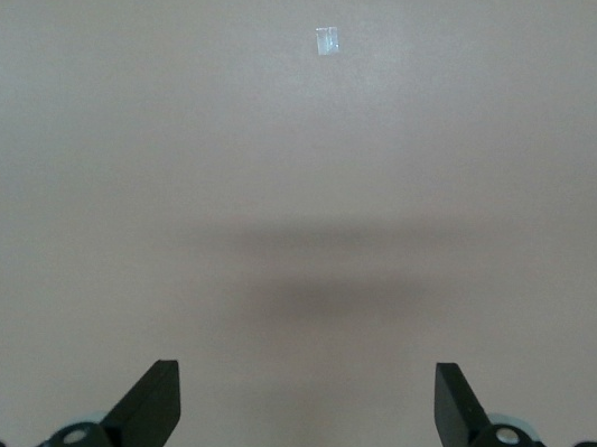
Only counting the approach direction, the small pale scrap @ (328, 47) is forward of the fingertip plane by 37.1 centimetres.
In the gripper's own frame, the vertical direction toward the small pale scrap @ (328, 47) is up.
